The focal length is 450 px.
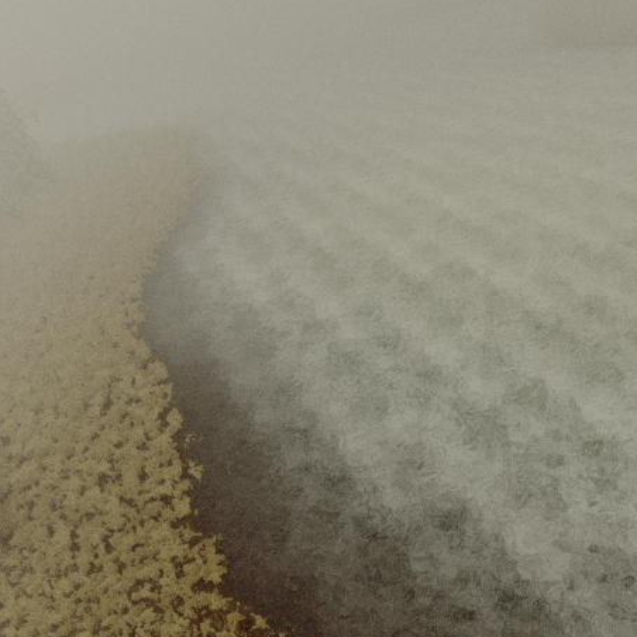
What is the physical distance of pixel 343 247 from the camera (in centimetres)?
2320

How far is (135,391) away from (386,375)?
30.0 ft

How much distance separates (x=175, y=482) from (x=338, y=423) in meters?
5.46

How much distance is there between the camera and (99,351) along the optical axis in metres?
18.5

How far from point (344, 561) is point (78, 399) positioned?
11.4m

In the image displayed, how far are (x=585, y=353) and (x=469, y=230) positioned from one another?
9.11 metres

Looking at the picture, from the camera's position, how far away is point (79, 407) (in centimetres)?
1557

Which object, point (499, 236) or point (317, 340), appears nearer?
point (317, 340)

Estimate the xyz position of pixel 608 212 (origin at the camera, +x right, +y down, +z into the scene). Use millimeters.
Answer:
(13159, -4734, 23023)

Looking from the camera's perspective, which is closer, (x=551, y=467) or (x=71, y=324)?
(x=551, y=467)

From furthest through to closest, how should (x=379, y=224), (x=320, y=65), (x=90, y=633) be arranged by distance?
(x=320, y=65) → (x=379, y=224) → (x=90, y=633)

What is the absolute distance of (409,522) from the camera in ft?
38.3

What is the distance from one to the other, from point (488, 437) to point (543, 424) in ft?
5.44

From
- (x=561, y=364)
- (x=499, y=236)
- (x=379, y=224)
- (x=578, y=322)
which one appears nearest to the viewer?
(x=561, y=364)

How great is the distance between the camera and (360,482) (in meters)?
12.7

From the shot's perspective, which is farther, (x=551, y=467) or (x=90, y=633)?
(x=551, y=467)

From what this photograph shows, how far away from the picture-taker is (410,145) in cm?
3252

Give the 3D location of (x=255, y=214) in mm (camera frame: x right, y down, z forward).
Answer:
(-3822, -6015, 27125)

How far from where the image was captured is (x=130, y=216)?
2851 centimetres

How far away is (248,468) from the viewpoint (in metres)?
13.3
